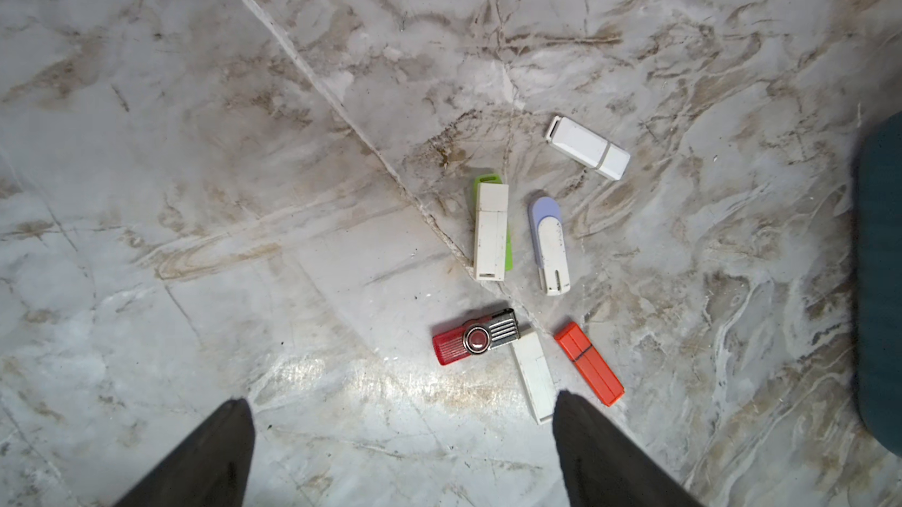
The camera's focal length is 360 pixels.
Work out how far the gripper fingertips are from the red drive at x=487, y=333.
14.2cm
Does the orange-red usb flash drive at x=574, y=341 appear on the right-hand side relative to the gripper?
yes
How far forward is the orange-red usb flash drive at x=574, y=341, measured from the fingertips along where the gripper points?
11.0cm
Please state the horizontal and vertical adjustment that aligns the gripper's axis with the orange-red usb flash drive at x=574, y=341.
right by 10.9cm; down by 8.9cm
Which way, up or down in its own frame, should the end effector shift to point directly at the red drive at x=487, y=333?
down
